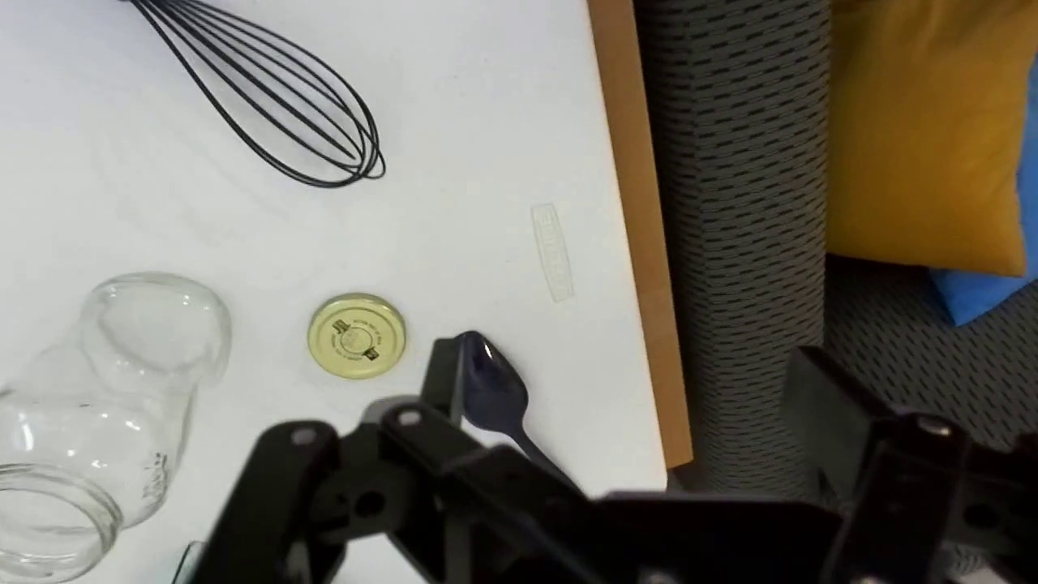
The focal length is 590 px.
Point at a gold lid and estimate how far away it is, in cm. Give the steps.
Pixel: (358, 335)
Opposite edges: (308, 336), (405, 336)
Apparent span = 405 − 308 = 97 px
Actual span ≈ 6.5 cm
Depth = focal length × actual span ÷ apparent span = 590 × 6.5 ÷ 97 = 39.5 cm
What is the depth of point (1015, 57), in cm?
47.9
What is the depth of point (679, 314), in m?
0.563
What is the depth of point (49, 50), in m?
0.309
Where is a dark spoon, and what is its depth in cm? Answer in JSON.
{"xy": [495, 396], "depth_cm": 44.0}
